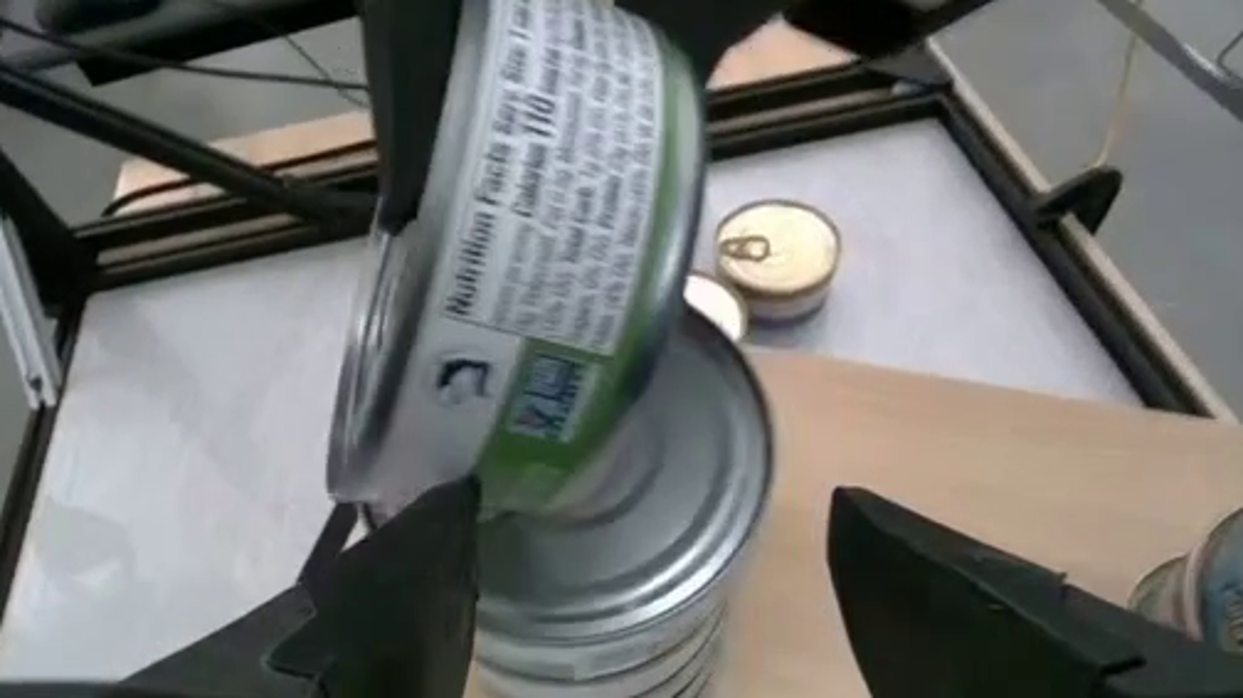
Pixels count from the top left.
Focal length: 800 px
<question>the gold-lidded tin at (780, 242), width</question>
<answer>79mm</answer>
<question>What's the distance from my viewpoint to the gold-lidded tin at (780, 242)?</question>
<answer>540mm</answer>
